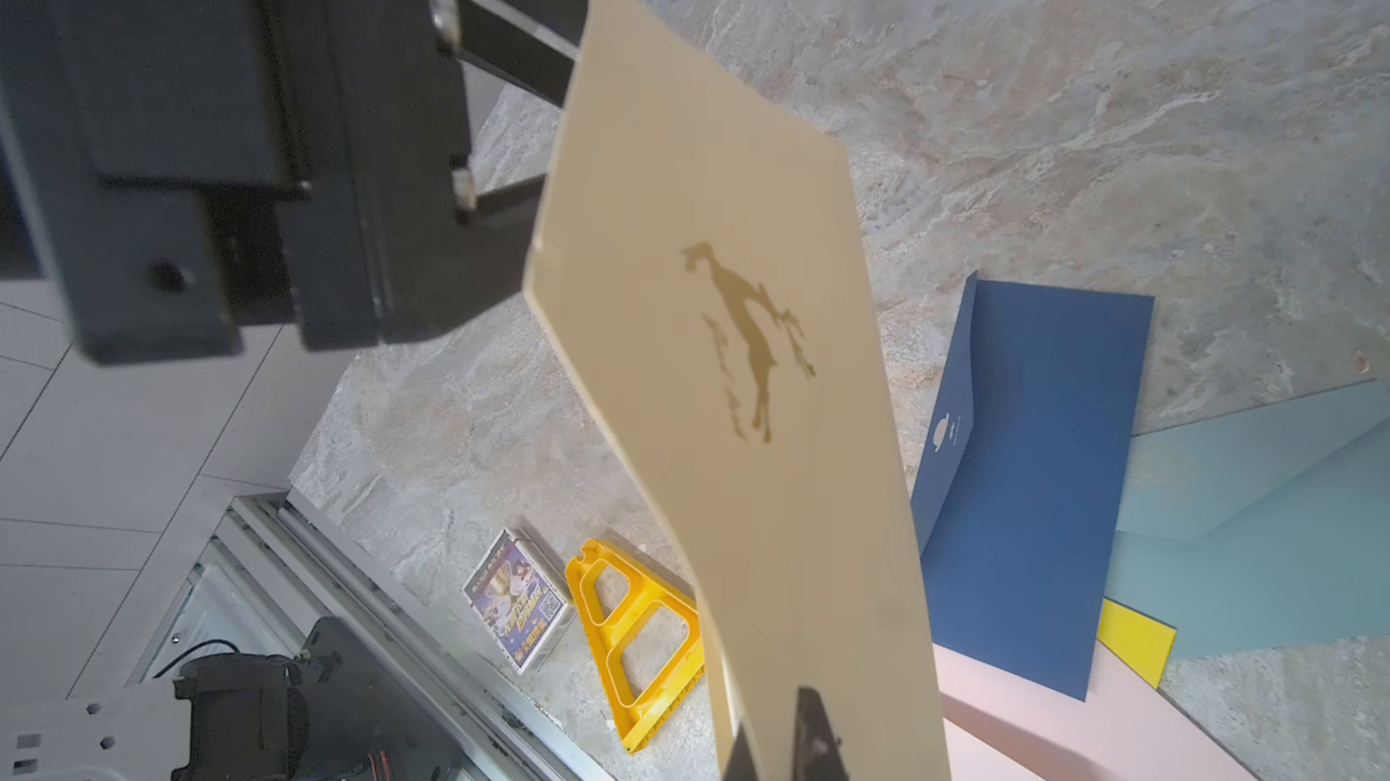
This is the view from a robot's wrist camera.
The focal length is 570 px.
How much distance separates the camera from the envelope seen at 1023,466? I need it in cm.
35.1
